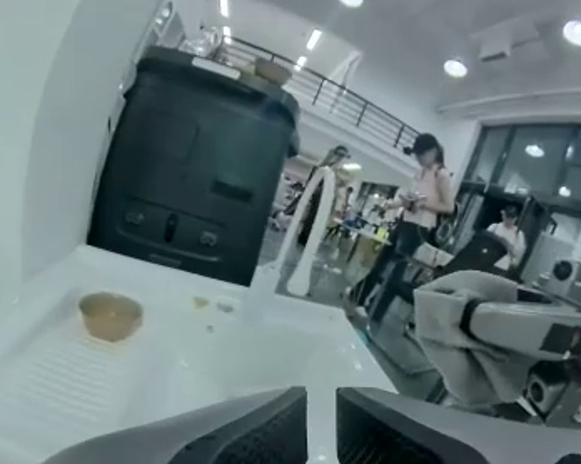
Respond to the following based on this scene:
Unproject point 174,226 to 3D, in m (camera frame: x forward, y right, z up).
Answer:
(0.739, -0.345, 0.022)

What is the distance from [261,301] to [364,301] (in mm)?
1730

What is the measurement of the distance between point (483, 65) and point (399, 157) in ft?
8.555

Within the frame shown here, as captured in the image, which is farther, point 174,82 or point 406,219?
point 406,219

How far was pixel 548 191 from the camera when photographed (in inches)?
122.50

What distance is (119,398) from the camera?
0.317m

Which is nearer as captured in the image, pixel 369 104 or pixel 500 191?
pixel 500 191

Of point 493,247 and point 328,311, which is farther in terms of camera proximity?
point 493,247

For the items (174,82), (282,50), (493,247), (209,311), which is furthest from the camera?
(282,50)

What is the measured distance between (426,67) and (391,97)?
0.993 m

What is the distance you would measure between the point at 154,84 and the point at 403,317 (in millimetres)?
2278

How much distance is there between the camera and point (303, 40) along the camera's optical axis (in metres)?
4.576

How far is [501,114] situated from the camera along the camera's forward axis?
12.793ft

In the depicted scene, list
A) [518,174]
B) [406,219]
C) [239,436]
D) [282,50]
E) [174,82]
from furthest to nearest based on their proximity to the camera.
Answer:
[282,50]
[518,174]
[406,219]
[174,82]
[239,436]

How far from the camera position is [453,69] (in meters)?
4.001

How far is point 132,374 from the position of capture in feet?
1.205

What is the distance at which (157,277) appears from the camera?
1.805 feet

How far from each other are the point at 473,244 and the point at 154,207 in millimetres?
1465

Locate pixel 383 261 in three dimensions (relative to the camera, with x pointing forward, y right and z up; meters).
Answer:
(1.938, 0.740, -0.225)

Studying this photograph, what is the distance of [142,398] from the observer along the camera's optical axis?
35.5 centimetres

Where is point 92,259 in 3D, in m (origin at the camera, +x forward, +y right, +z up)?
(0.509, -0.450, -0.050)

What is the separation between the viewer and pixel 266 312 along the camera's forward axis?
1.859 feet

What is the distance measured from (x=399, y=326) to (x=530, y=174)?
421.5 centimetres
